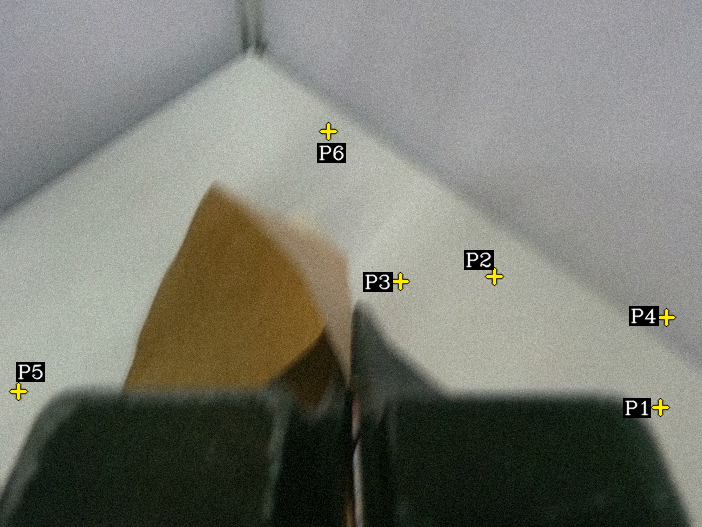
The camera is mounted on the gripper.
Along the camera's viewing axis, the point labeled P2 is 56.9 centimeters out.
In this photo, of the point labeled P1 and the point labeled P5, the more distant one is the point labeled P1.
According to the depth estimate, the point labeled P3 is 54.7 centimeters from the camera.
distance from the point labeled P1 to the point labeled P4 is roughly 11.5 centimeters
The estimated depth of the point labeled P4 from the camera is 55.3 centimeters.
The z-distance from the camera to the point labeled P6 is 63.3 centimeters.
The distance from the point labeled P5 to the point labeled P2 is 55.8 centimeters.
